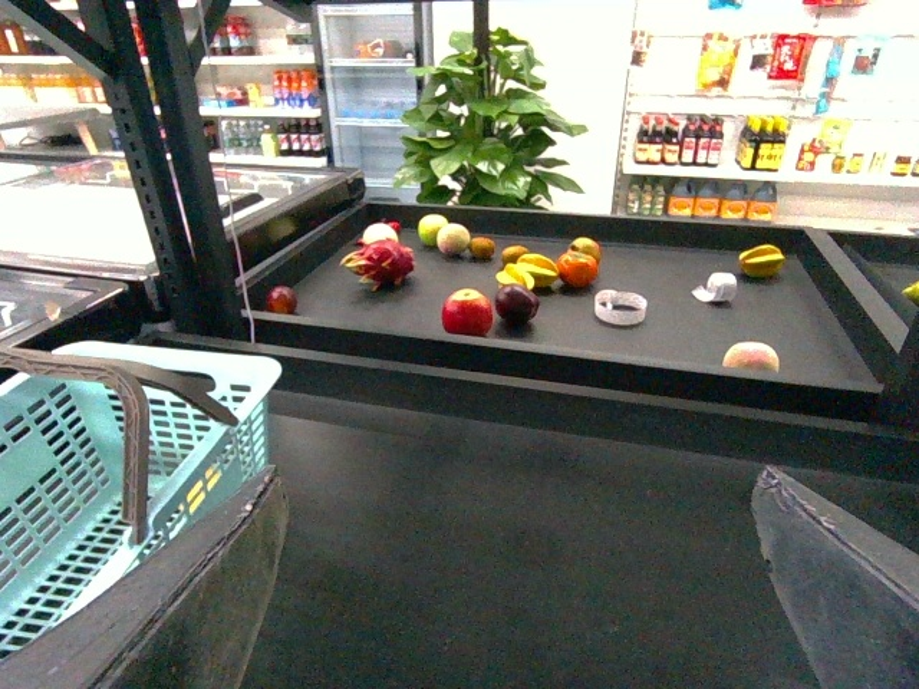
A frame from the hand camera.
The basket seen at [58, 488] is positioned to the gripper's left.
